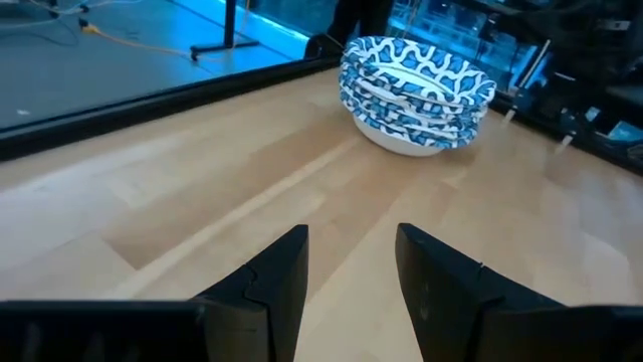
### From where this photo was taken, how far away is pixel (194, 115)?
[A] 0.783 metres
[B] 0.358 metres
[B] 0.358 metres

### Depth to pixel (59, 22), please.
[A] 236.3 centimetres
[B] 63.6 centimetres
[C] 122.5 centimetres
[A] 236.3 centimetres

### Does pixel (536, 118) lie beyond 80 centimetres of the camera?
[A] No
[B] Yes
[A] No

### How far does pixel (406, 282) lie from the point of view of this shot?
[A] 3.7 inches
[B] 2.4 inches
[A] 3.7 inches

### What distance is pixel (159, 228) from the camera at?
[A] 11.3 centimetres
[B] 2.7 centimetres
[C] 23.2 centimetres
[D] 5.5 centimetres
[C] 23.2 centimetres

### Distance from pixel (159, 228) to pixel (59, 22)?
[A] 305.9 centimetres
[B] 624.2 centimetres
[A] 305.9 centimetres

